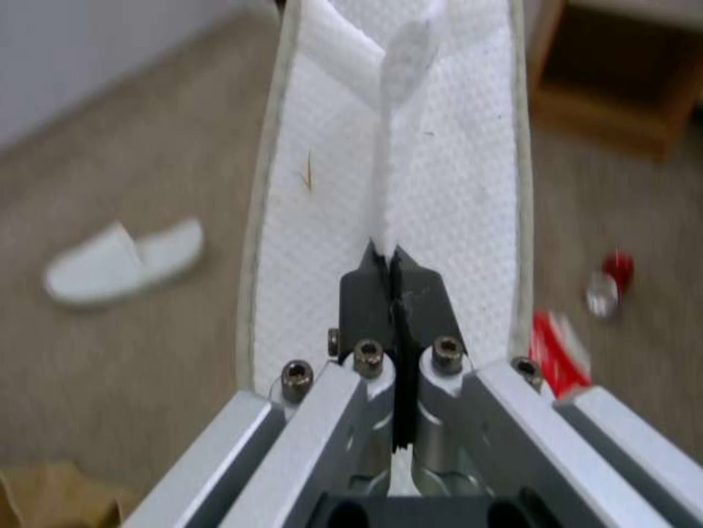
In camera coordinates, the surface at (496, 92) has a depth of 0.17 metres.
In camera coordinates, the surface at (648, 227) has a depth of 0.85 metres.
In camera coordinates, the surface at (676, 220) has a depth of 0.87 metres.
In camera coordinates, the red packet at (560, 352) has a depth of 0.58 metres.
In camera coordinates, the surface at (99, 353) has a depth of 0.56 metres.
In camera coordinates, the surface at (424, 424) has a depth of 0.09 metres.
